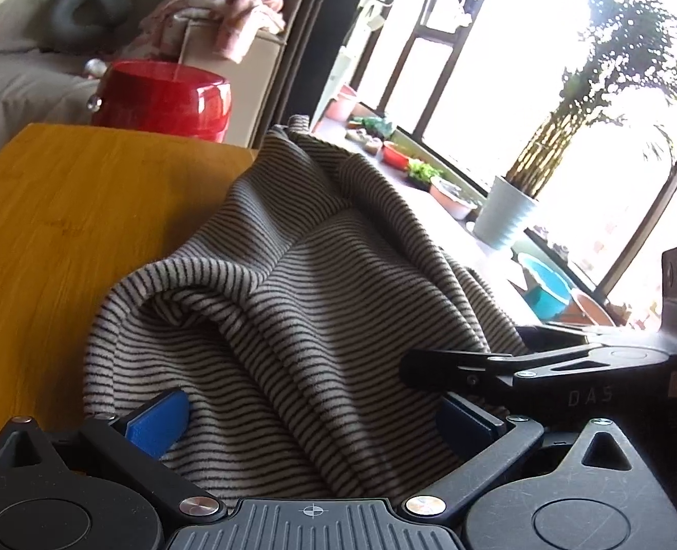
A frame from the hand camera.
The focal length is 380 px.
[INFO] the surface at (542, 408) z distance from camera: 14 centimeters
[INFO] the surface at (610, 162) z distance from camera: 169 centimeters
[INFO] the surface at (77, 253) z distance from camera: 19 centimeters
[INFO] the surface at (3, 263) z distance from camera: 16 centimeters
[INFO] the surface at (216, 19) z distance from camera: 73 centimeters
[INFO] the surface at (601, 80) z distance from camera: 149 centimeters
